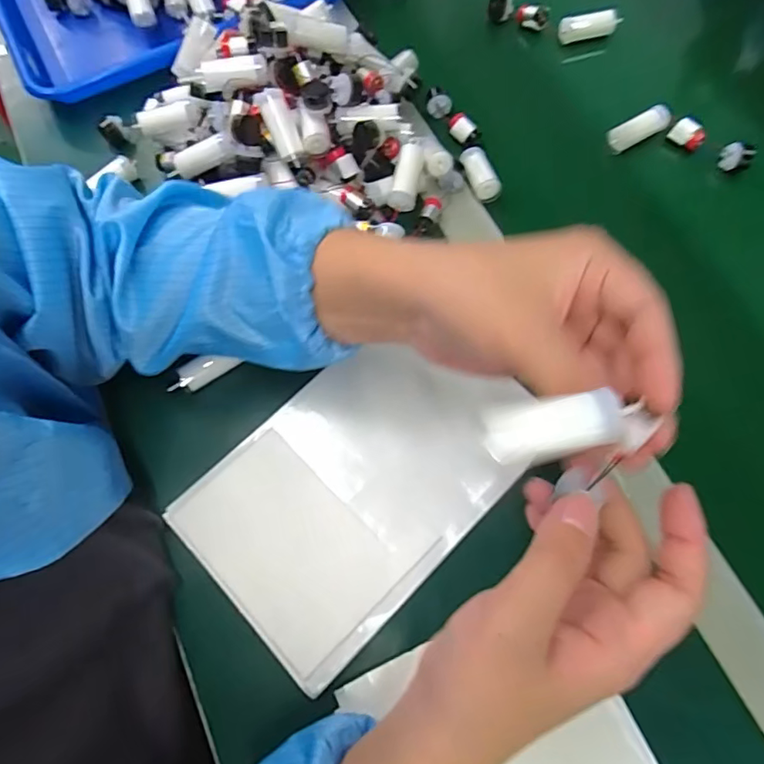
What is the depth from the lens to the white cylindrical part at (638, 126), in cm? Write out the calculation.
Edge pixels: (607, 145), (670, 112)
Real span across the view ≈ 6.2 cm
Span in pixels = √((670 − 607)² + (145 − 112)²) = 71 px
Focal length ≈ 530 px
Depth = focal length × real span ÷ span in pixels = 530 × 6.2 ÷ 71 = 46.3 cm
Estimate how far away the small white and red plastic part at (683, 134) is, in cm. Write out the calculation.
Edge pixels: (674, 124), (701, 145)
Real span across the view ≈ 3.0 cm
Span in pixels = √((701 − 674)² + (145 − 124)²) = 34 px
Depth = focal length × real span ÷ span in pixels = 530 × 3.0 ÷ 34 = 46.8 cm
